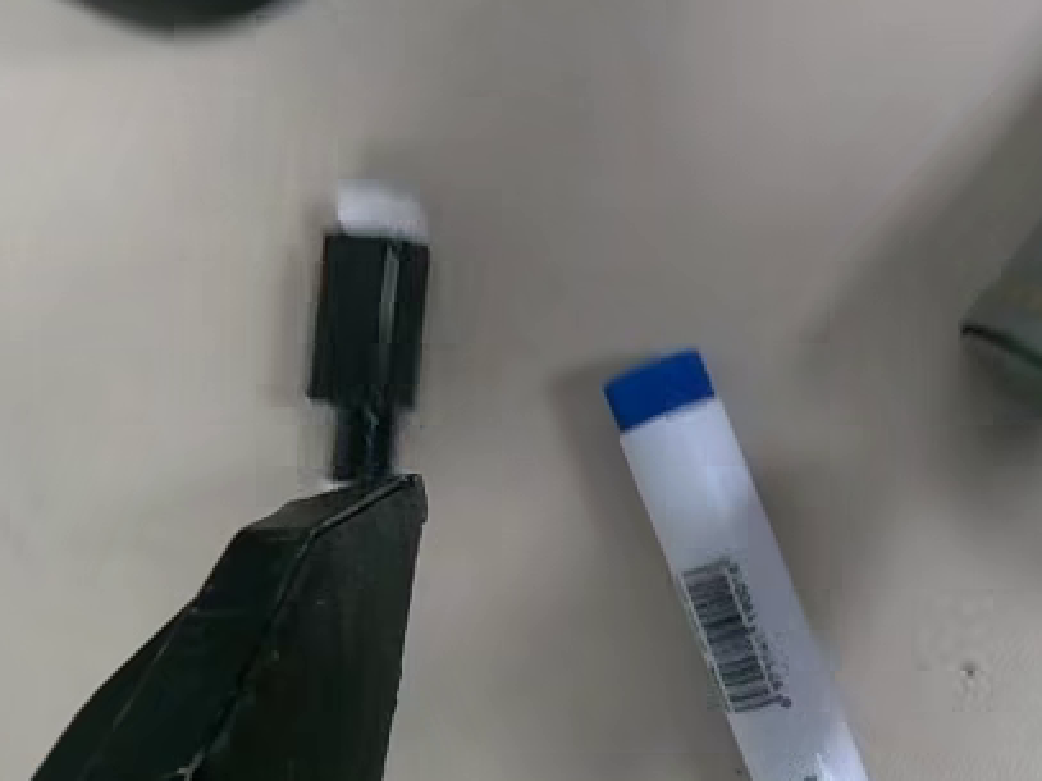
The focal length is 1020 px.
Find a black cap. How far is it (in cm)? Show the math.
Location: (364, 318)
Opposite edges: (315, 329), (420, 338)
Span in pixels = sqrt((420 - 315)^2 + (338 - 329)^2) = 105 px
True span: about 1.5 cm
Depth = focal length * true span / span in pixels = 1020 * 1.5 / 105 = 14.6 cm
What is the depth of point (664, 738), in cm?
14.3
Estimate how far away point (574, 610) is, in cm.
14.4
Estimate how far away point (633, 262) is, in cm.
14.4
